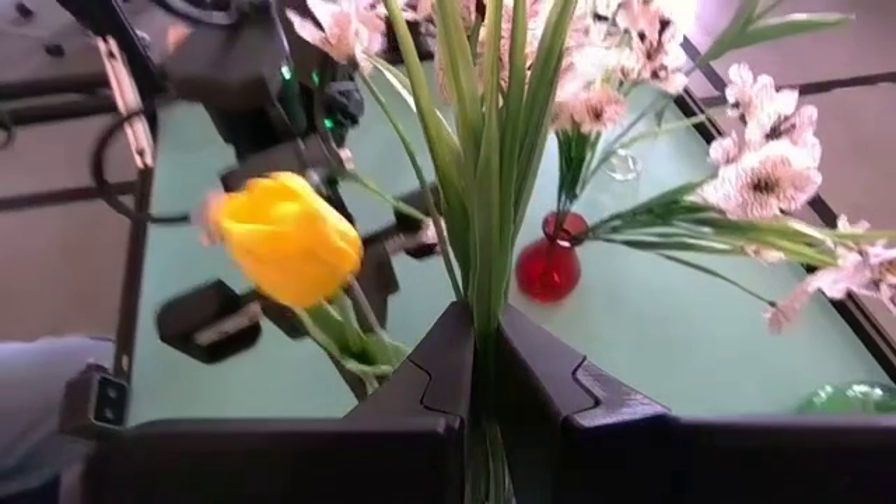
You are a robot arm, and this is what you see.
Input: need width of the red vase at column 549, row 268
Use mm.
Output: 58
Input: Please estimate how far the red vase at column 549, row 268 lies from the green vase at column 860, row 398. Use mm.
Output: 279
